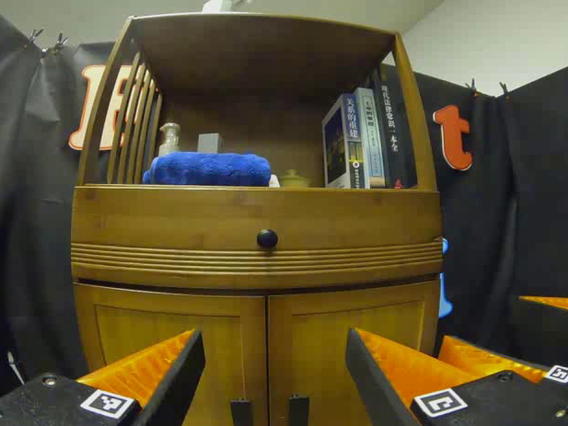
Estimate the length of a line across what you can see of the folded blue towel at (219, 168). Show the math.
Physical size ≈ 18.0 cm
Opposite edges: (149, 167), (271, 170)
Size in the image = √((271 - 149)² + (170 - 167)²) = 122 px
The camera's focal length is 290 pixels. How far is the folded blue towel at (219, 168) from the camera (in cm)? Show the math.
Depth = focal length × physical size / size in the image = 290 × 18.0 / 122 = 42.8 cm
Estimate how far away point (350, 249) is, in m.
0.38
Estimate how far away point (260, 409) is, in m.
0.34
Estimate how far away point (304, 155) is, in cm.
76.0
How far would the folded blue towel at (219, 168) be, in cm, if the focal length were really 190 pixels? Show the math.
Depth = focal length × physical size / size in the image = 190 × 18.0 / 122 = 28.0 cm
